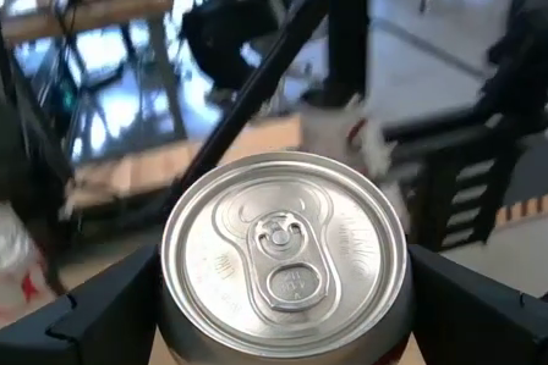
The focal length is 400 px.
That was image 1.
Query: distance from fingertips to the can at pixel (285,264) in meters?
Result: 0.024 m
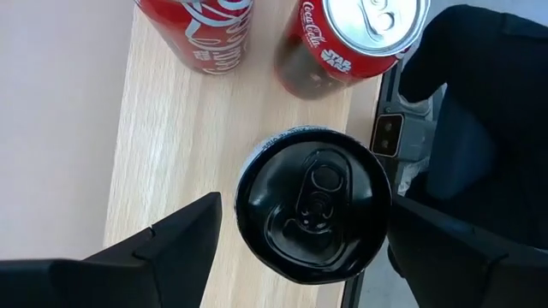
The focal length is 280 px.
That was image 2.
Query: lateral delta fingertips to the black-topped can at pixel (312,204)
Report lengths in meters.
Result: Right: 0.002 m
